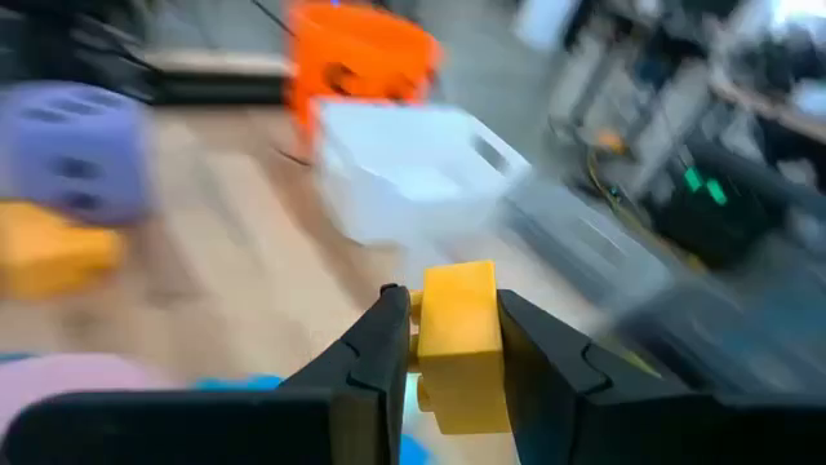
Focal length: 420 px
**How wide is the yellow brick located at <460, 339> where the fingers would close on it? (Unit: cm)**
2 centimeters.

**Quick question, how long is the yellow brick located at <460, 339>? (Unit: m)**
0.04 meters.

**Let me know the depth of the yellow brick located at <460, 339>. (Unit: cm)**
9 centimeters.

